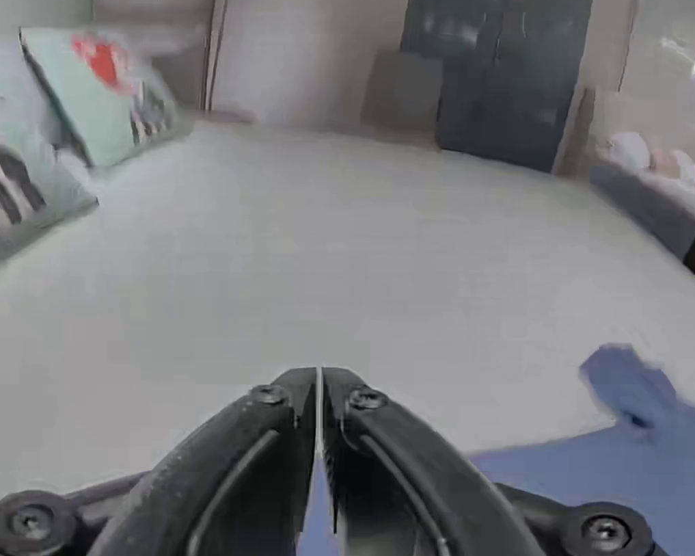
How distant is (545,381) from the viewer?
440 mm

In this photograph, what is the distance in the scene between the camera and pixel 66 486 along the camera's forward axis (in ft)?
0.771

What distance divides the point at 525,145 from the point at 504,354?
279.4cm

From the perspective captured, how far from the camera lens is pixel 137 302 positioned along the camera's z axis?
0.429 meters

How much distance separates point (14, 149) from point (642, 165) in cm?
315.9

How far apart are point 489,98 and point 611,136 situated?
1.022m

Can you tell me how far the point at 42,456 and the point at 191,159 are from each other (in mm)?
755

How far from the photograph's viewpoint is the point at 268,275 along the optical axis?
0.529 m

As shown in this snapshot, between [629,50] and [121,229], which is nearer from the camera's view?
[121,229]

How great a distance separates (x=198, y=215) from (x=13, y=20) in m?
0.846

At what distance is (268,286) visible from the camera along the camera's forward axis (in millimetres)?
509

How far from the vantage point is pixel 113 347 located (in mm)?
365

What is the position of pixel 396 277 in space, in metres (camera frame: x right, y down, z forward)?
(0.073, 0.000, 0.583)

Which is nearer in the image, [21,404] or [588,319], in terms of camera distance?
[21,404]

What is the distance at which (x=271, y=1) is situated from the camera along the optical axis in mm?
2142

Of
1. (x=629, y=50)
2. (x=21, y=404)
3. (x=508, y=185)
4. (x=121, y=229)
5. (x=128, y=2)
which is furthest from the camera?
(x=629, y=50)

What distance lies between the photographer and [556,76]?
2410mm

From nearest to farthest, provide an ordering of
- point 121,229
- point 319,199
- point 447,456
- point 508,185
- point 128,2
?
point 447,456, point 121,229, point 319,199, point 508,185, point 128,2

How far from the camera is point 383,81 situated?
176.1cm

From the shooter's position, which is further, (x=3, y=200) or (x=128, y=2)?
(x=128, y=2)

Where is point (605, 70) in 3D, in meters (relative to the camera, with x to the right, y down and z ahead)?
(2.096, -1.538, 2.343)

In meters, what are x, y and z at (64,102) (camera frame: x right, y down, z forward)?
(-0.605, -0.349, 0.619)

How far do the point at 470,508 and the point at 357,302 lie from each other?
0.457m
